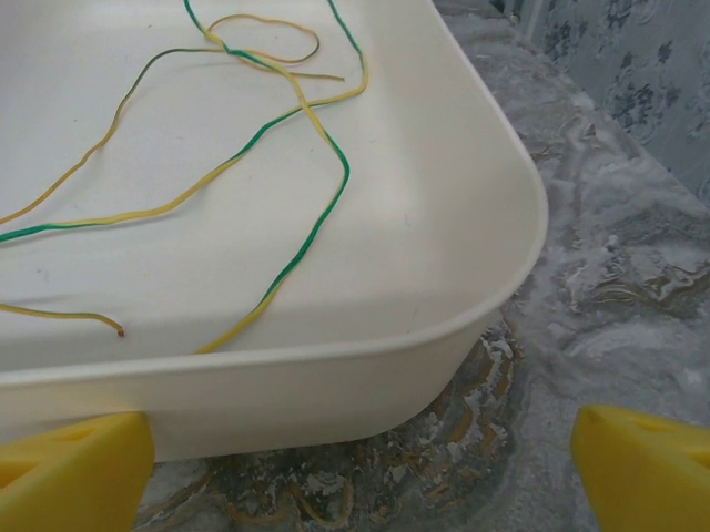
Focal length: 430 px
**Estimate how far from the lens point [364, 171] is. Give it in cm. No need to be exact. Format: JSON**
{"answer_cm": 22}

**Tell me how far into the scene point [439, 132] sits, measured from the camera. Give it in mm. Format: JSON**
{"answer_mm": 182}

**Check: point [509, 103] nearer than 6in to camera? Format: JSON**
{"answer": false}

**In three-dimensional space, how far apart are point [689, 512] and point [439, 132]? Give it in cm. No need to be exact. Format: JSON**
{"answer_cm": 15}

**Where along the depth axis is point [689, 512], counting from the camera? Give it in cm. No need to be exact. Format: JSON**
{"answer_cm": 6}

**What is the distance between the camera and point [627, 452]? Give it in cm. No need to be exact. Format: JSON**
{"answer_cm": 8}

